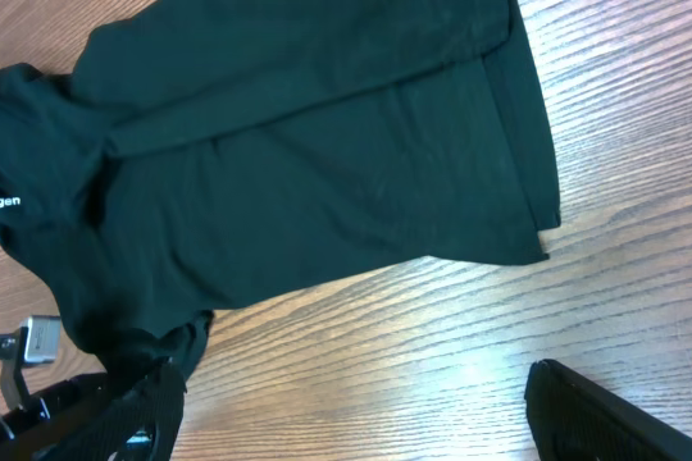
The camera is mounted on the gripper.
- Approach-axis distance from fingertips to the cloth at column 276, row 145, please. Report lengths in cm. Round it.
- 27 cm
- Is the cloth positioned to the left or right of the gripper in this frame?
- Left
